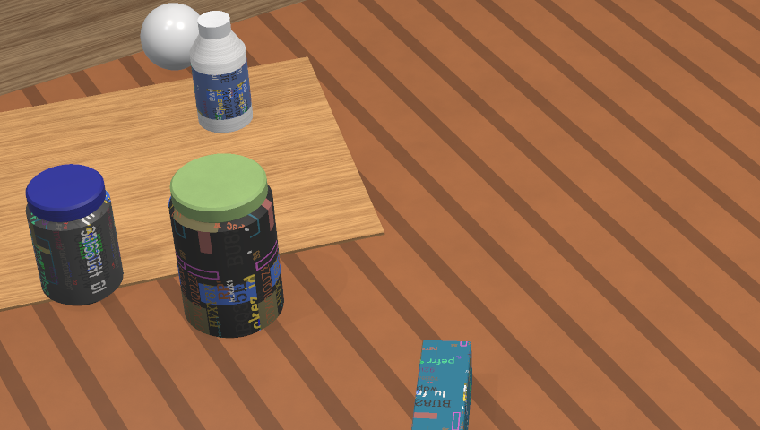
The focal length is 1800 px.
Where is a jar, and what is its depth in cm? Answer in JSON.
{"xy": [73, 235], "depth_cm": 147.0}
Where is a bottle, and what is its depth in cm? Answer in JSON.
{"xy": [220, 75], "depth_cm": 167.8}
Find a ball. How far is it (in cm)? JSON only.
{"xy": [169, 35], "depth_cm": 176.4}
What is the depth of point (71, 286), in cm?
150.1
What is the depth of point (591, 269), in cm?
153.1
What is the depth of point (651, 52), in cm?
179.8
